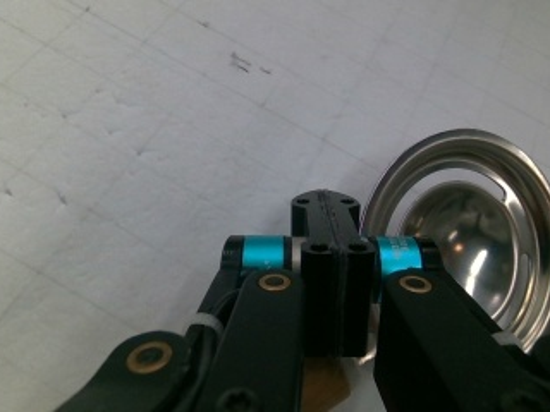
**Question:** the depth at the surface at 73,189?
**Answer:** 10.8 centimetres

**Question:** What is the distance between the surface at 487,292 and the steel strainer near 480,232, measured point to point?
**Answer:** 1.6 centimetres

**Question:** Need to know if the surface at 2,43 is further from the camera than the steel strainer near 480,232. Yes or no?
**Answer:** yes

**Question:** What's the z-distance of the surface at 487,292 from the camera?
**Answer:** 9.8 centimetres

**Question:** Estimate the distance between the camera and the surface at 61,213.
**Answer:** 10.5 centimetres

**Question:** Tell me how far into the scene the surface at 122,311 sits, measured from the camera.
**Answer:** 9.8 centimetres

**Question:** Estimate the real-world distance between the surface at 2,43 and the surface at 61,213.
**Answer:** 6.4 centimetres

